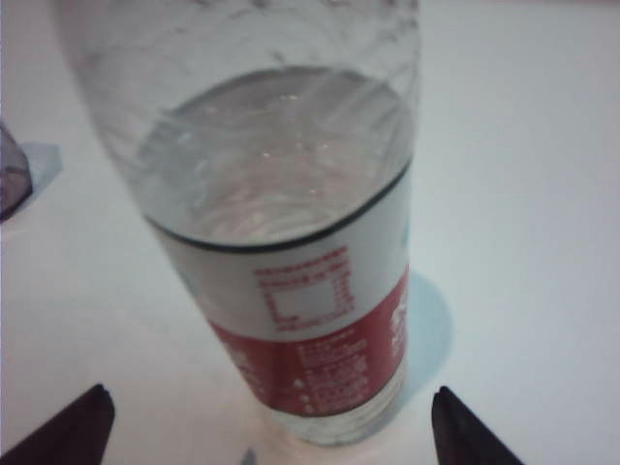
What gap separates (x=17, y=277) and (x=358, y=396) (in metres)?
0.223

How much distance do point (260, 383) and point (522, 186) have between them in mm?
191

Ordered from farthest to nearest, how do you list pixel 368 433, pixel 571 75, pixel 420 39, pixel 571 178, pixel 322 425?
pixel 420 39
pixel 571 75
pixel 571 178
pixel 368 433
pixel 322 425

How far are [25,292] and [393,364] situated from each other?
0.707 ft

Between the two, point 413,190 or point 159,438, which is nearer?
point 159,438

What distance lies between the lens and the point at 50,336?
0.228m

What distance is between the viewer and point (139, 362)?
0.690 feet

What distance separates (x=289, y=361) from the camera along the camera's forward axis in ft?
0.379

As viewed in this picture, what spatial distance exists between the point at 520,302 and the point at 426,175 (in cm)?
9.5

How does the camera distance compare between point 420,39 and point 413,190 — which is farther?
point 420,39

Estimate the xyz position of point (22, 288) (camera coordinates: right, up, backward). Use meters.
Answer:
(-0.167, -0.033, -0.253)

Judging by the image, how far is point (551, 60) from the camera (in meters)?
0.327

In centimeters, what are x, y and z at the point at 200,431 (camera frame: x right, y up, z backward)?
(-4.8, -8.4, -18.5)

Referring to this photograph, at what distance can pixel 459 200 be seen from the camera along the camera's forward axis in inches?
9.81

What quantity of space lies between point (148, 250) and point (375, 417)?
6.34 inches

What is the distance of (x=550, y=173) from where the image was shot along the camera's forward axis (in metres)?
0.253

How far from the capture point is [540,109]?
0.291 m

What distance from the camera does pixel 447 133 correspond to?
290 mm

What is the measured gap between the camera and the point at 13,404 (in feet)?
0.674

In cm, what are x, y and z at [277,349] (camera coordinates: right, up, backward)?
(-1.0, -3.0, -11.1)

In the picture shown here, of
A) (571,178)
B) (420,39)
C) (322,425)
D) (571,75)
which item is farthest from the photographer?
(420,39)

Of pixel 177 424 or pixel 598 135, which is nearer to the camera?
pixel 177 424

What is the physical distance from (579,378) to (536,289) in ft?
0.142
